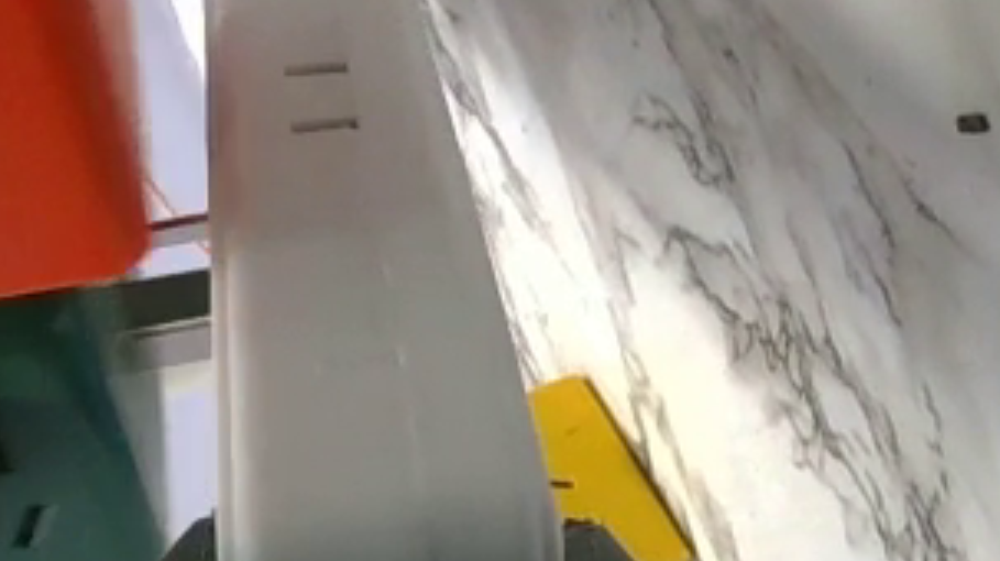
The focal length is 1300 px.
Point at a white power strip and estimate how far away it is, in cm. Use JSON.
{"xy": [391, 552], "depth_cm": 11.1}
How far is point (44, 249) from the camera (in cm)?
12.9
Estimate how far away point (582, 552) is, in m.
0.131
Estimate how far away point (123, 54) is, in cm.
13.0
